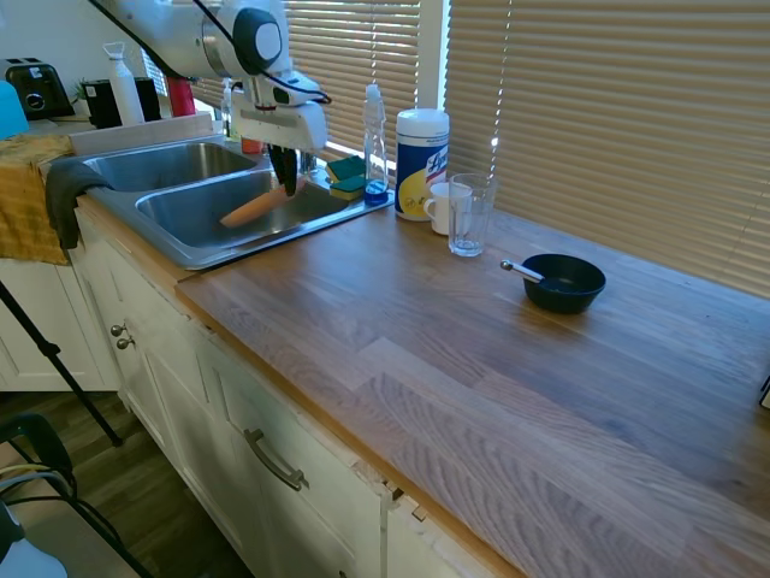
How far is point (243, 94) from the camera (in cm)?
82.6
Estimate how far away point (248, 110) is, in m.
0.833
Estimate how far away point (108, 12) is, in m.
0.572
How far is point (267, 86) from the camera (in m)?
0.745
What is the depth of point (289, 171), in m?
0.864
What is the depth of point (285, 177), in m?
0.874
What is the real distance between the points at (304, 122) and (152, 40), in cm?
23.0
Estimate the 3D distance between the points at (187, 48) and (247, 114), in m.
0.195
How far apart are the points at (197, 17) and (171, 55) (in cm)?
6.6
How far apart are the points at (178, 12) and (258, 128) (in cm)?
22.1
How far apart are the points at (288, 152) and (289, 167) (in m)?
0.032
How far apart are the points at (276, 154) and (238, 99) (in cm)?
11.0
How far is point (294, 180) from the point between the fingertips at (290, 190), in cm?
2.6
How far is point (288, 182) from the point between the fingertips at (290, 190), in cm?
2.8
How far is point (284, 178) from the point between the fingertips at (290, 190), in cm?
3.1
